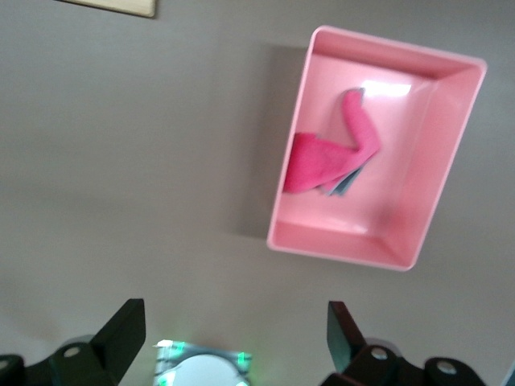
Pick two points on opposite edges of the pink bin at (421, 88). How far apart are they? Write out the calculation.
Actual size ≈ 32.4 cm
Edges: (353, 262), (400, 42)
Size in the image = √((400 - 353)² + (262 - 42)²) = 225 px
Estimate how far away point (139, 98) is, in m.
0.52
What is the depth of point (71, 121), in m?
0.53
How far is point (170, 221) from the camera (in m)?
0.58
